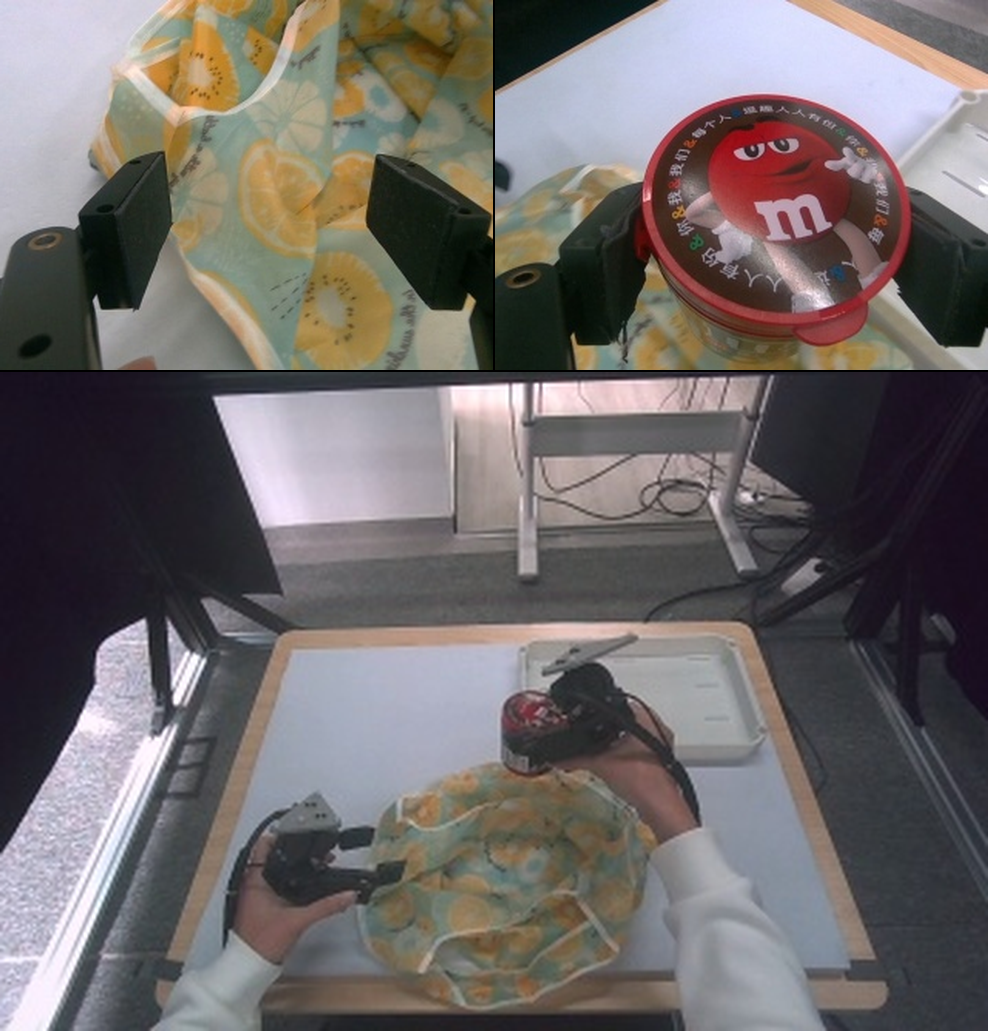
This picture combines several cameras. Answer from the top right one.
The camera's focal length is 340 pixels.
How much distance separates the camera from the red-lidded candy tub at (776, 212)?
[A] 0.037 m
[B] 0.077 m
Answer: [B] 0.077 m
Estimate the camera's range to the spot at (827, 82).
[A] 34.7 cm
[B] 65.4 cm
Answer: [A] 34.7 cm
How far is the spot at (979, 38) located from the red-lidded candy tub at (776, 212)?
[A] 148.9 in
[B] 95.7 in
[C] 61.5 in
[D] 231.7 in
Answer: [C] 61.5 in
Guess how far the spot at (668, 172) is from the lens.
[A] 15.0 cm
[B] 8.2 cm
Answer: [B] 8.2 cm
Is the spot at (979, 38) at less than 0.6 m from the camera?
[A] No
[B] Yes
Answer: [A] No
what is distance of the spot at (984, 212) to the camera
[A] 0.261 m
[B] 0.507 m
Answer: [A] 0.261 m
